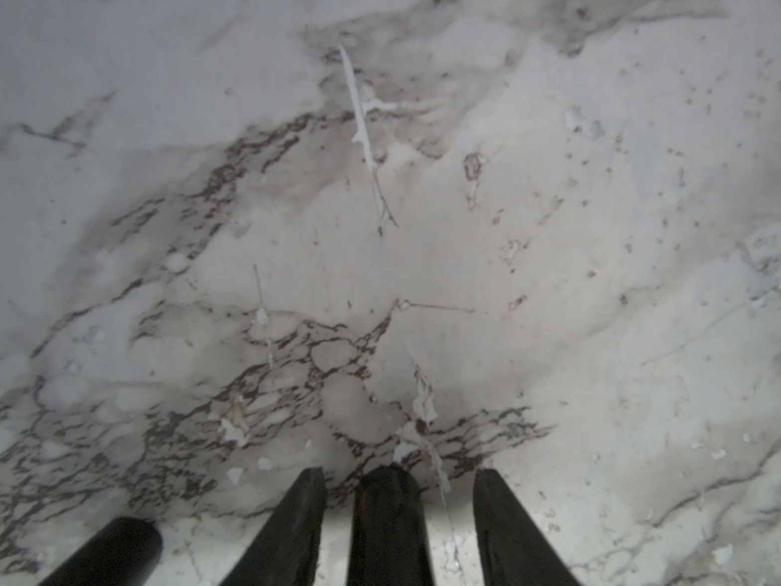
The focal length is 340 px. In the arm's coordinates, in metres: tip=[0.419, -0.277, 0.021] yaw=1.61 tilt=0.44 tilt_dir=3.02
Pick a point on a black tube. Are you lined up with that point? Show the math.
Black tube: at (116, 559)
Where the gripper would land: (395, 482)
Offset right in the image ~ -0.072 m
Offset up in the image ~ -0.012 m
Image right, in the arm's axes = (cos(yaw), sin(yaw)) = (cos(1.61), sin(1.61)) = (-0.039, 0.999)
Image up, in the arm's axes = (-sin(yaw), cos(yaw)) = (-0.999, -0.039)
Move = offset right * image right + offset up * image up = -0.072 * (-0.039, 0.999) + (-0.012) * (-0.999, -0.039) = (0.015, -0.071) m
Goal = tip + move = (0.419, -0.277) + (0.015, -0.071) = (0.434, -0.348) m
Length of the move = sqrt(0.015**2 + (-0.071)**2) = 0.073 m
Lined up (within 0.02 m)? 0.073 >= 0.02, so no
